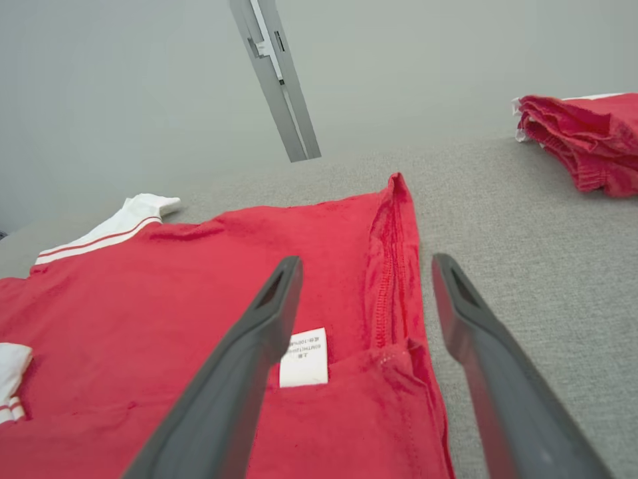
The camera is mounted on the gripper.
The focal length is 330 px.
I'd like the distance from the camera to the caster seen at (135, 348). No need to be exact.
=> I can't spot any caster.
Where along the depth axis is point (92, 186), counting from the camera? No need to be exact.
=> Around 0.92 metres
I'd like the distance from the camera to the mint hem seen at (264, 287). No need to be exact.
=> This photo doesn't show any mint hem.
